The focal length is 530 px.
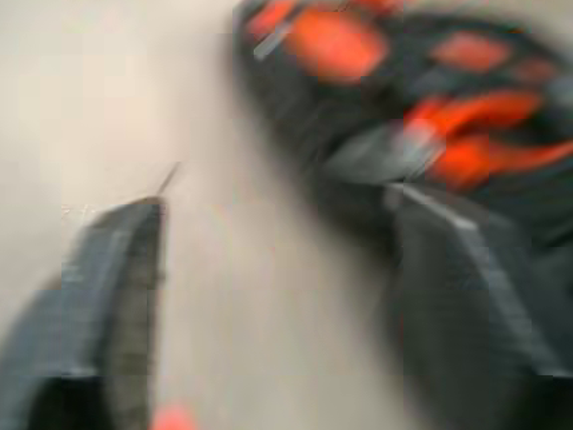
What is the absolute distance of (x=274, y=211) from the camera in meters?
0.207

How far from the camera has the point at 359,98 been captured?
228 millimetres

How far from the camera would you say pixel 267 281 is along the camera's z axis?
182 millimetres

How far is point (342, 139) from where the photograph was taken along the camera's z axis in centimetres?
21.2

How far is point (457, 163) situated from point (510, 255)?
6.56 inches

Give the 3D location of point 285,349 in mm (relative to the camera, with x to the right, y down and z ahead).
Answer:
(-1, 41, 167)

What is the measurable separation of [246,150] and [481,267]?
16.5cm

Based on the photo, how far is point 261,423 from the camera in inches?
5.91

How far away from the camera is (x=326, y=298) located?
0.609 ft

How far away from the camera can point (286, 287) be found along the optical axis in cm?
18.2

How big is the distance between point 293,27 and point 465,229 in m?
0.201

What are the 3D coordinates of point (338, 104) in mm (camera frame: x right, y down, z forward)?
(22, -47, 223)

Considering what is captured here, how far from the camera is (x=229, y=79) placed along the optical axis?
0.858 ft

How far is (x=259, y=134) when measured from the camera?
9.40 inches

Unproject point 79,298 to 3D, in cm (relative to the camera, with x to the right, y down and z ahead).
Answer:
(-2.6, 1.1, 6.5)
